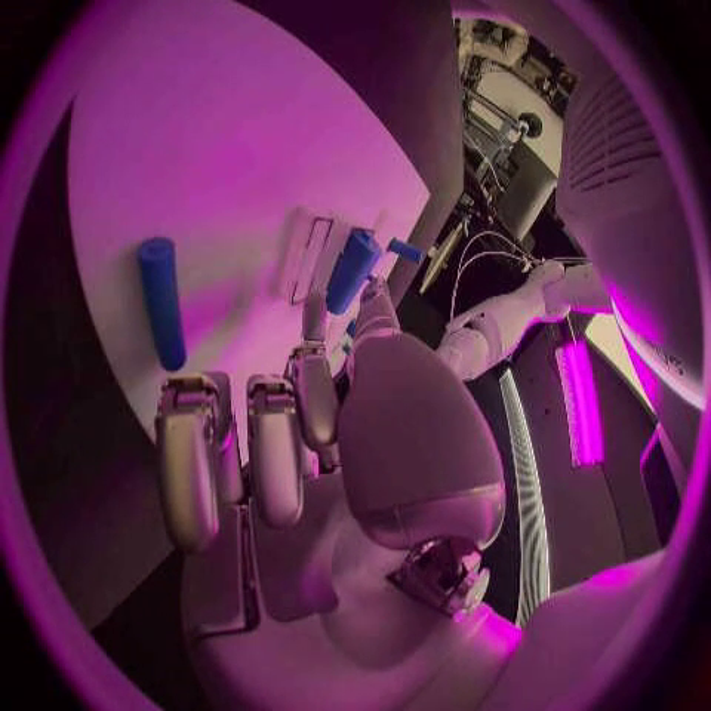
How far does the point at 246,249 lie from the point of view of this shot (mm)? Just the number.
93
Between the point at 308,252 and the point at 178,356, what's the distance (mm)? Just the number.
90
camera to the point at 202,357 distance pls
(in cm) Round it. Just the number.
11
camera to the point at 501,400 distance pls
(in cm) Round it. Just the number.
235
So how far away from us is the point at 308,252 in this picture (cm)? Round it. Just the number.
12
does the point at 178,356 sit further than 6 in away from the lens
Nope.
